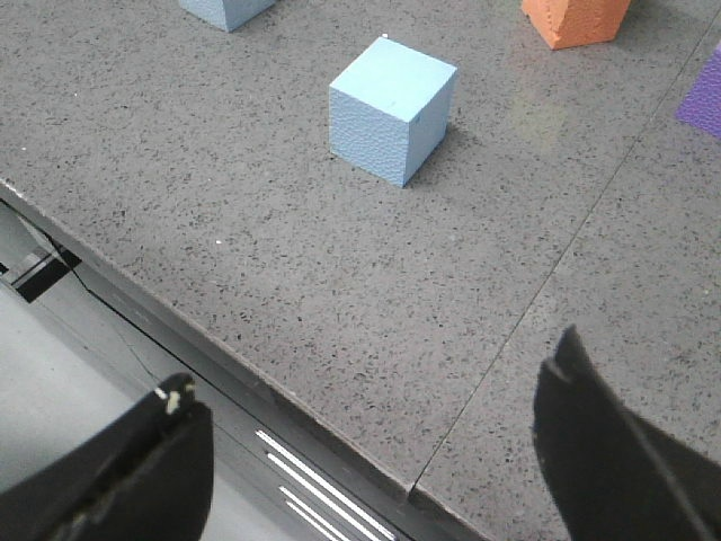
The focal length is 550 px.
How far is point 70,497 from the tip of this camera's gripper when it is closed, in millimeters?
60

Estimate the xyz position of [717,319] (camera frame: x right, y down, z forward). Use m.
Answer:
(0.211, 0.036, 0.328)

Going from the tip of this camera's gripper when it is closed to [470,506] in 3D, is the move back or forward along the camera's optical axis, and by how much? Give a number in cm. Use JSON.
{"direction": "forward", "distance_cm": 15.1}

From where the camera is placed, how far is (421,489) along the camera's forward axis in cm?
27.2

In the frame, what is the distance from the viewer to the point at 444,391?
299 mm

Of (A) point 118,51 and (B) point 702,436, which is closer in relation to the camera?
(B) point 702,436

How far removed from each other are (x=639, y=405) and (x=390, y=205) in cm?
18.6

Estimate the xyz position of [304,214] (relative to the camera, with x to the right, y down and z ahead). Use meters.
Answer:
(-0.034, -0.028, 0.364)

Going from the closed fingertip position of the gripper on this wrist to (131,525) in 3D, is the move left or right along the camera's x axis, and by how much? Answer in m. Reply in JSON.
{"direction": "left", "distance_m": 0.036}

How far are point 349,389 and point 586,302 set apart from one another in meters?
0.15

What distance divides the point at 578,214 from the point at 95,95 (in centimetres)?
36.0

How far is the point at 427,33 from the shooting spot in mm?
478

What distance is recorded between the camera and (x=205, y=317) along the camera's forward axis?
32.0 cm

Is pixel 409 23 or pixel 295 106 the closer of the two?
pixel 295 106

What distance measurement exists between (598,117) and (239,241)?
284 mm

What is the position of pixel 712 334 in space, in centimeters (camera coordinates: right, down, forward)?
(20.5, 4.4, 32.2)

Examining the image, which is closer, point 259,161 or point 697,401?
point 697,401

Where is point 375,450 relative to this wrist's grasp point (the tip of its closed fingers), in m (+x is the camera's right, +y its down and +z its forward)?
(0.006, 0.065, 0.165)

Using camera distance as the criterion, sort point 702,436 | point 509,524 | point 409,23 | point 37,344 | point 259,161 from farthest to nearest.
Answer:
point 37,344 → point 409,23 → point 259,161 → point 702,436 → point 509,524

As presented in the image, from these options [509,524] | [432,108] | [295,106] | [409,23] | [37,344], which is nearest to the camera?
[509,524]

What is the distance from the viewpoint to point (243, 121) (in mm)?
411

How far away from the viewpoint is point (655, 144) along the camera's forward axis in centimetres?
40.8

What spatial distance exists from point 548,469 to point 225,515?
105.2 centimetres

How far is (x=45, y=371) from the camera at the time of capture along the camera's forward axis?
1.16 metres

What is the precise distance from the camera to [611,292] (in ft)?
1.10

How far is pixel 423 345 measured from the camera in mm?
313

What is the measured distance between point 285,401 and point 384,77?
0.677 feet
